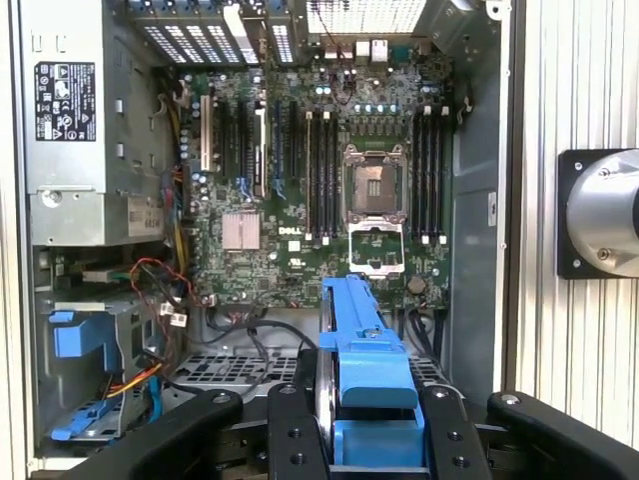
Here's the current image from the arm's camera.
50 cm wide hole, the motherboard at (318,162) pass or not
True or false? True
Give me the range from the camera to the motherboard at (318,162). Around 46.1 cm
